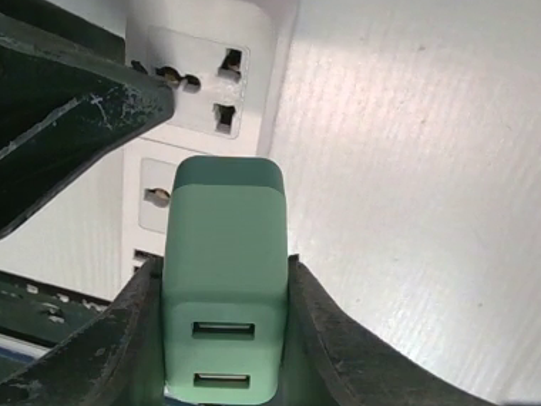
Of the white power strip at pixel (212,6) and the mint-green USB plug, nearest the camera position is the mint-green USB plug.
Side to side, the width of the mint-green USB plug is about 2.5 cm.
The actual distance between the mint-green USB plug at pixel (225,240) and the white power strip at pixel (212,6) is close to 8.5 cm.
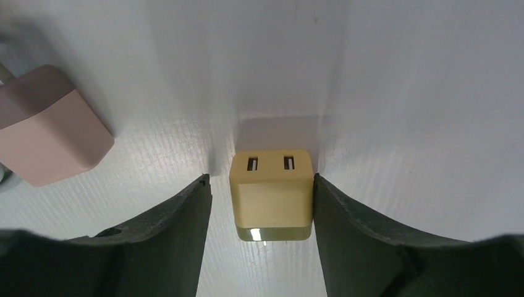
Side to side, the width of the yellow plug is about 3.8 cm.
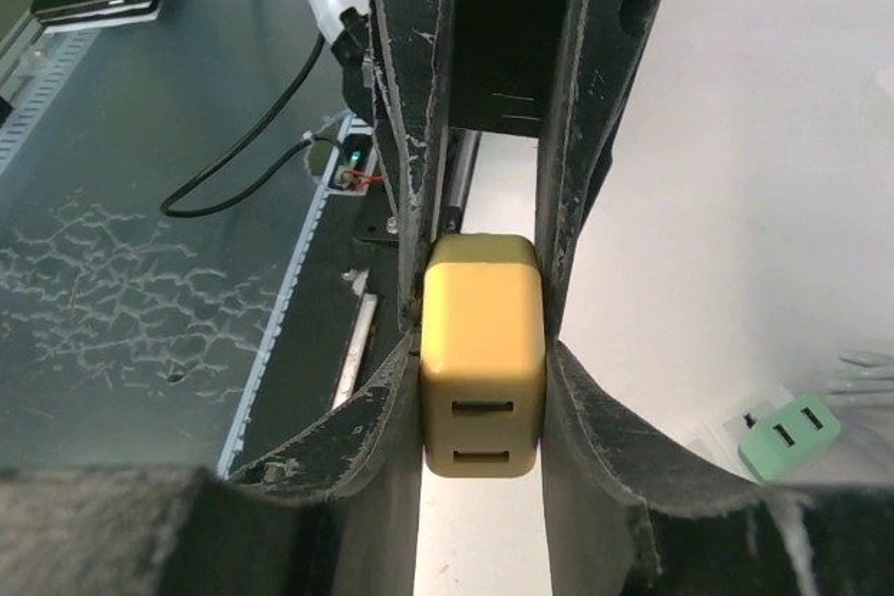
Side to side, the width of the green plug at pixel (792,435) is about 2.9 cm.
